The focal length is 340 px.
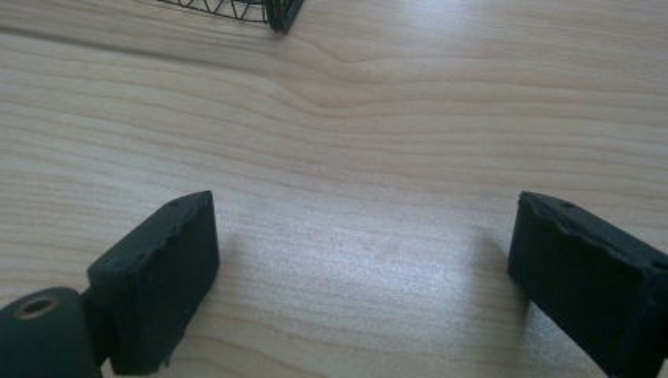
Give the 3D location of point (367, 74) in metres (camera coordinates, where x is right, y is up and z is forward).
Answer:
(0.014, 0.046, 0.136)

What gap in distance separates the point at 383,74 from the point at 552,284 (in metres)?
0.095

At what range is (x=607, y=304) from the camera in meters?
0.063

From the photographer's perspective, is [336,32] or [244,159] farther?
[336,32]

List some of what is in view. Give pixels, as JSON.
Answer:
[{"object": "basket", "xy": [271, 13]}]

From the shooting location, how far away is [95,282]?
0.182 feet

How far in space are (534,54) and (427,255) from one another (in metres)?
0.102

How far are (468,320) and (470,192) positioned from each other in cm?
4.0

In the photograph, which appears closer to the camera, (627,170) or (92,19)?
(627,170)

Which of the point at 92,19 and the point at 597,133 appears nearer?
the point at 597,133

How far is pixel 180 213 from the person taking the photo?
75 millimetres

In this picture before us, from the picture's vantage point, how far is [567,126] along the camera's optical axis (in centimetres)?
12.5

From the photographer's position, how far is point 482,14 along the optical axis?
153 mm

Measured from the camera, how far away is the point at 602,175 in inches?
4.55

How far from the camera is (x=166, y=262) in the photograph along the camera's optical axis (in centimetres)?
6.5

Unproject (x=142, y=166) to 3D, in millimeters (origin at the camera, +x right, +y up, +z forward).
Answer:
(-66, 8, 118)

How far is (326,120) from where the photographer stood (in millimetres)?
126

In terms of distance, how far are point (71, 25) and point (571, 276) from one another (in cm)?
20.5
